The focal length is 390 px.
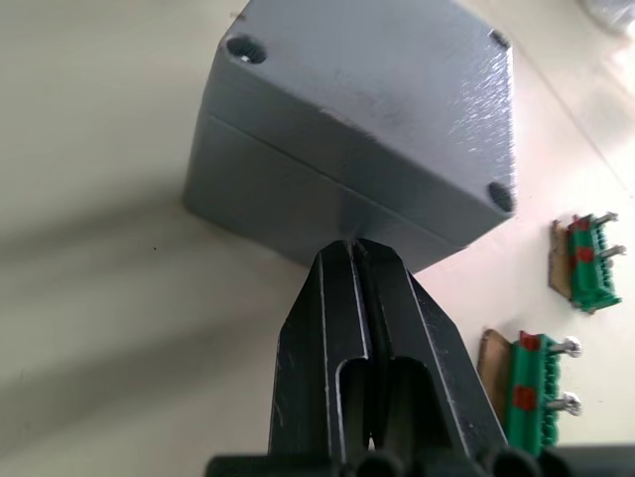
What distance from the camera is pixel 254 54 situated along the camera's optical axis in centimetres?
7.4

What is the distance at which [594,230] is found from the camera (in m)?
0.176

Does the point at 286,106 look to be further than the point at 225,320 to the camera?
No

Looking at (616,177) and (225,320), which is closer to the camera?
(225,320)

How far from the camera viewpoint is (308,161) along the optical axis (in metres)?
0.083

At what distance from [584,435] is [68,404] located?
0.521 ft

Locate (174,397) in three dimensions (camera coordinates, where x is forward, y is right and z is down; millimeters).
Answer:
(87, -32, 36)

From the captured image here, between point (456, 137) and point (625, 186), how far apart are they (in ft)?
0.659

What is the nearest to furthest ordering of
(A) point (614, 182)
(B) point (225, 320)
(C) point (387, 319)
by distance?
(C) point (387, 319), (B) point (225, 320), (A) point (614, 182)

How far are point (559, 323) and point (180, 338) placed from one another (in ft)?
0.466

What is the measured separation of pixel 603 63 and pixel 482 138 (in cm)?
28.8

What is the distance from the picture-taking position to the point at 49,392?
0.079m

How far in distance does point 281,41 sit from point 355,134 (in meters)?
0.024

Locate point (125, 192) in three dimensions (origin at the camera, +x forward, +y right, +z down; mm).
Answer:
(103, -50, -12)

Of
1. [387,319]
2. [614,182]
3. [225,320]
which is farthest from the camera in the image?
[614,182]

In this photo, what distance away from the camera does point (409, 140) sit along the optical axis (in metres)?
0.080

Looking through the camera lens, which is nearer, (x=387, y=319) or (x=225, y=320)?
(x=387, y=319)

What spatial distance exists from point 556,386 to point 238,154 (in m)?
0.121

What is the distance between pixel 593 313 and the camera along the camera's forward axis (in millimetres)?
164

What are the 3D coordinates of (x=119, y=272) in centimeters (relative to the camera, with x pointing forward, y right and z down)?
(9.4, -4.8, 0.9)

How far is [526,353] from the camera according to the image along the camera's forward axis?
0.130m

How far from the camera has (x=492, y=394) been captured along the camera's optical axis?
4.90 inches

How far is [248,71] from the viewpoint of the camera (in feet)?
0.230
